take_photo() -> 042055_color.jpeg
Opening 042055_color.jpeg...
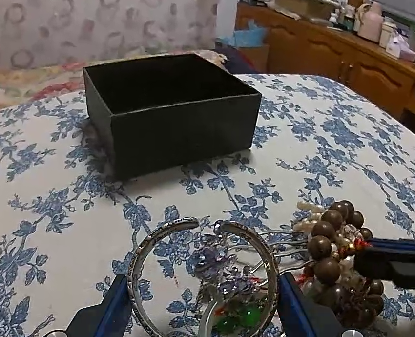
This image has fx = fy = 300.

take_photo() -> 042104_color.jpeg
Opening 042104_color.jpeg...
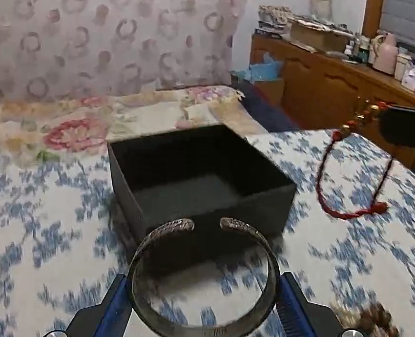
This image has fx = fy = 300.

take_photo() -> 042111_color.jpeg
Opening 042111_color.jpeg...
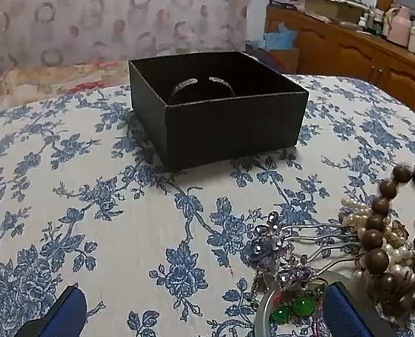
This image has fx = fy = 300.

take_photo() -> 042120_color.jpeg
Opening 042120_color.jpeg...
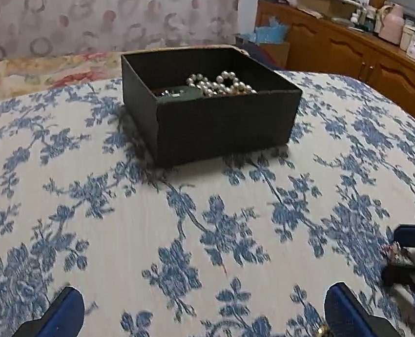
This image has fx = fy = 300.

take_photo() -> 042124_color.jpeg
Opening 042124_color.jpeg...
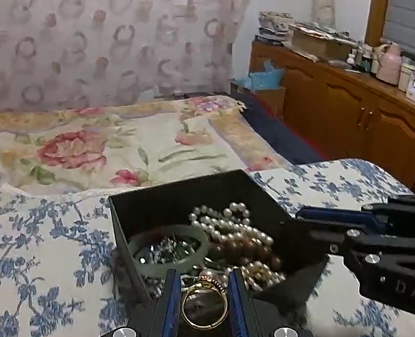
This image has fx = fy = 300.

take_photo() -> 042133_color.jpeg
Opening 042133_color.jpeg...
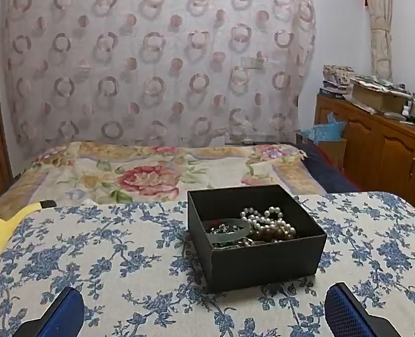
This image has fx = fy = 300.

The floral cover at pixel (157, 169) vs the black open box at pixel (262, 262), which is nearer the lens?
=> the black open box
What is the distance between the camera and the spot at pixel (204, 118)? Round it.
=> 87 in
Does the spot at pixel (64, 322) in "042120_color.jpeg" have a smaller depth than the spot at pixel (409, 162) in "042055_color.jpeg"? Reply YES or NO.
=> YES
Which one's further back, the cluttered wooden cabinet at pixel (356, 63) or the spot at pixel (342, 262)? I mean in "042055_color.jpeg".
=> the cluttered wooden cabinet at pixel (356, 63)
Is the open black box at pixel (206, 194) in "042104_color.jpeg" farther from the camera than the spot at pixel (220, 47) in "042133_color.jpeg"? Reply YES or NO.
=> NO
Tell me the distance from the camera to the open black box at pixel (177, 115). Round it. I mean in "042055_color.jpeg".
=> 9 in
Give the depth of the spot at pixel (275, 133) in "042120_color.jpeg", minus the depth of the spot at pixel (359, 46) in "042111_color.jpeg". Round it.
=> -45 in
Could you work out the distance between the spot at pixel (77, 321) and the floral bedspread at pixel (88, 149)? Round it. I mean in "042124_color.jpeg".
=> 34 in
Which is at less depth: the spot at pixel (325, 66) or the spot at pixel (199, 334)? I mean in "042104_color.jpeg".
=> the spot at pixel (199, 334)
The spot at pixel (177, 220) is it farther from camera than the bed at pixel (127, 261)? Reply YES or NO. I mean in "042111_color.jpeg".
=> YES
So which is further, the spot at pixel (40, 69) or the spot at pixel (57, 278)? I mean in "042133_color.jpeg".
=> the spot at pixel (40, 69)
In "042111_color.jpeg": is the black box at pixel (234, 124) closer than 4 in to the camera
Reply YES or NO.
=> NO
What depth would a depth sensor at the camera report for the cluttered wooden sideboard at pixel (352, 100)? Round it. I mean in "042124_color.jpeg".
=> 57 in
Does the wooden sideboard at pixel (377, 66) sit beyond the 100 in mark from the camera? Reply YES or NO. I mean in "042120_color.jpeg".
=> NO
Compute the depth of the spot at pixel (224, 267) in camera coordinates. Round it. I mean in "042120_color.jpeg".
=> 7 in
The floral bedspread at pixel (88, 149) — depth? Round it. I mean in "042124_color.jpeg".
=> 39 in
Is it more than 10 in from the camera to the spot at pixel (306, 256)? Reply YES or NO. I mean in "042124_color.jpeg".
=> NO
